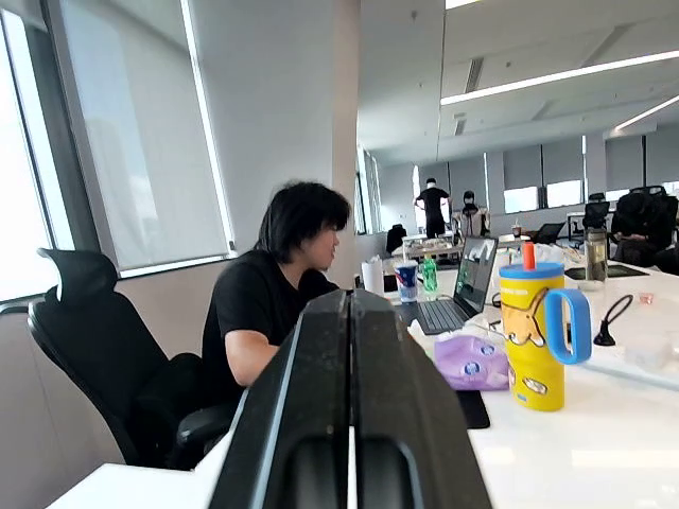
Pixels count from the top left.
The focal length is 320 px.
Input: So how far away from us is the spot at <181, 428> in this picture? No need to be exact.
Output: 0.70 metres
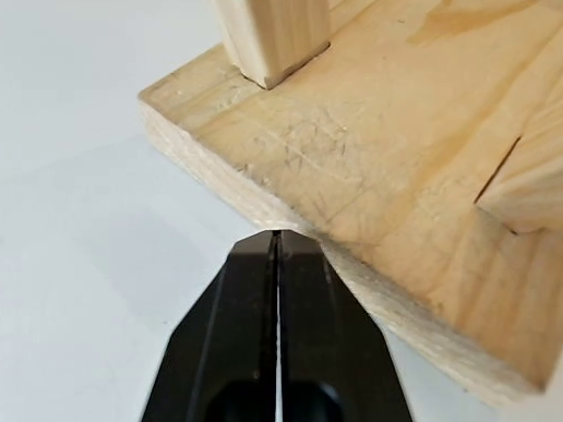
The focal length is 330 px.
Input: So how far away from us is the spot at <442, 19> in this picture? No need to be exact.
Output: 0.16 metres
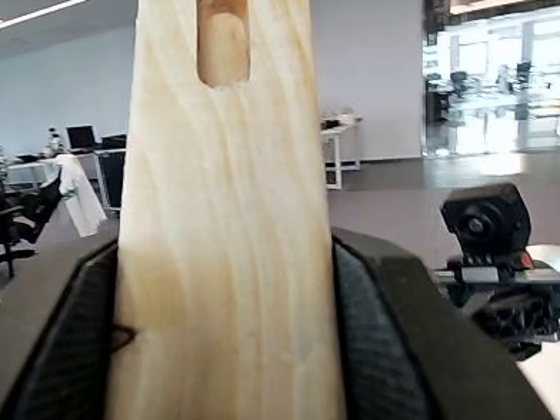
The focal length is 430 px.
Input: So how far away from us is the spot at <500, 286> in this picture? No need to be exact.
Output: 0.28 metres
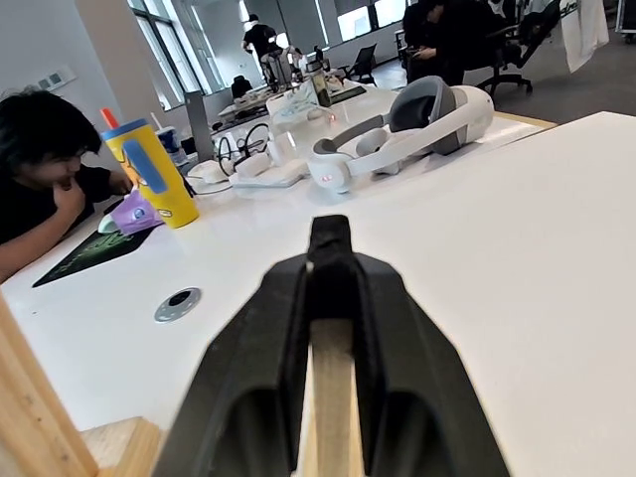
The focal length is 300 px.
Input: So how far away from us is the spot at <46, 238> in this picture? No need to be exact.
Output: 0.82 metres
